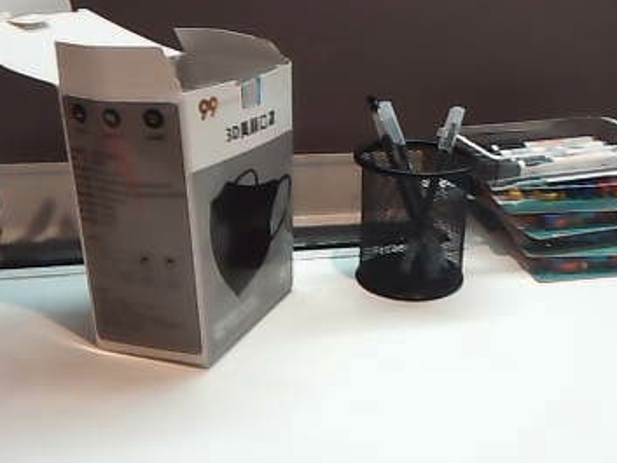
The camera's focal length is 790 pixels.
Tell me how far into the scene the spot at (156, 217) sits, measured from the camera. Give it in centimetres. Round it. 47 cm.
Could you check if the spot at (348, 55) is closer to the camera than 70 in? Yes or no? Yes.
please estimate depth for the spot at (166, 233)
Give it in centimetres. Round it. 47 cm.
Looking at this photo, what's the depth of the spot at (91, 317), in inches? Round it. 22 in.
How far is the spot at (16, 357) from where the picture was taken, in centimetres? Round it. 51 cm.
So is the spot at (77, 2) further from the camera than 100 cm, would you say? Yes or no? No.
